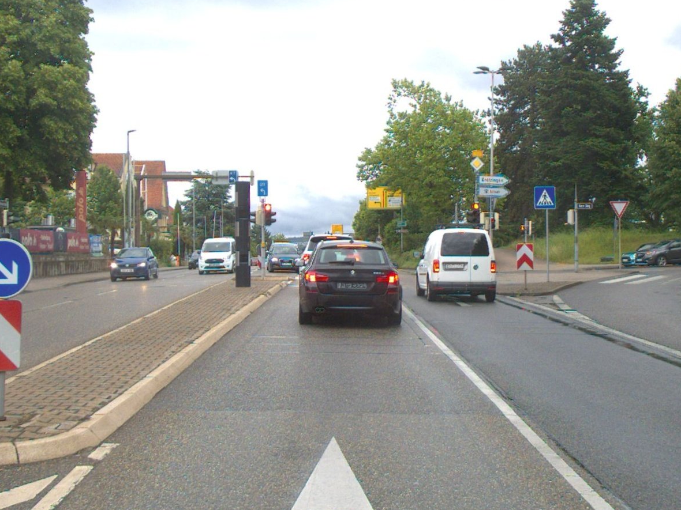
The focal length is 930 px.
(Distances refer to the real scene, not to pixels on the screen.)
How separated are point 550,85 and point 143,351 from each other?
68.7 meters

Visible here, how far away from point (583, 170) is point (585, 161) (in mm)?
1140

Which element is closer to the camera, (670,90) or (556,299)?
(556,299)

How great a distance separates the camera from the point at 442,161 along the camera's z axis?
68.1m

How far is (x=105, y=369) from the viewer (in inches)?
383

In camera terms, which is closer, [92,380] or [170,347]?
[92,380]

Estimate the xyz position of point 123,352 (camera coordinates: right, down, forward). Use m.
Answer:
(-2.58, 1.11, 11.22)

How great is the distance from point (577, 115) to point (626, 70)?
205 inches

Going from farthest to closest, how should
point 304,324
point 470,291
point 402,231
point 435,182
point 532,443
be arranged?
point 402,231 → point 435,182 → point 470,291 → point 304,324 → point 532,443

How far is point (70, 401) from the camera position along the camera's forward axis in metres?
7.76

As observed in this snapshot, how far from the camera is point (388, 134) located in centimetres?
7190

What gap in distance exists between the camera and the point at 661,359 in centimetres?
1228

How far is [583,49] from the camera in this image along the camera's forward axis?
76233 mm

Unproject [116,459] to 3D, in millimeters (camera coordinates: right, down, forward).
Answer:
(-1544, 1347, 6519)

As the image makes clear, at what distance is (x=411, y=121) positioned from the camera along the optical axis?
6984 centimetres

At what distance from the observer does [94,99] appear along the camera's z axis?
57222 mm

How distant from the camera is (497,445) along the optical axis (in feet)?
22.9

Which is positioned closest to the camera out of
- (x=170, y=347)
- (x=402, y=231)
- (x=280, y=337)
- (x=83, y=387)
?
(x=83, y=387)

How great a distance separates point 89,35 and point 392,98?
23.7 m

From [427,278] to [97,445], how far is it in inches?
713

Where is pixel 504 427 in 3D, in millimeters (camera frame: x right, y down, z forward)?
(1333, 1341, 7569)

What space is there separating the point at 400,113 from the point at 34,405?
64726 mm

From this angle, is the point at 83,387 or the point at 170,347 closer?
the point at 83,387
